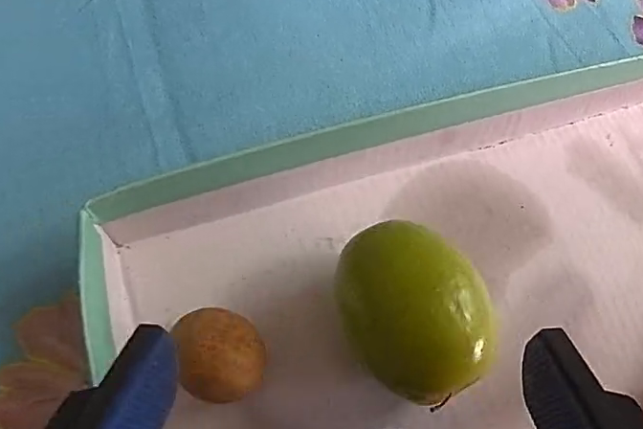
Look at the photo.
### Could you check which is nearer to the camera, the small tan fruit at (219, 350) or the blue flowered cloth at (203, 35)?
The small tan fruit, I think.

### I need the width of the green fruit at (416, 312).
Something like 3.7 cm.

